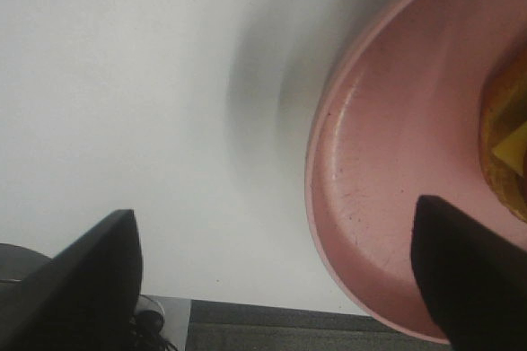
(1) Should the gripper head right in the camera's view if it wants to get sideways closer to the burger at <521, 144>?
Solution: yes
(2) Turning the picture 90 degrees clockwise into portrait, which half would hold the pink plate at <383, 171>, the top or bottom?
Solution: bottom
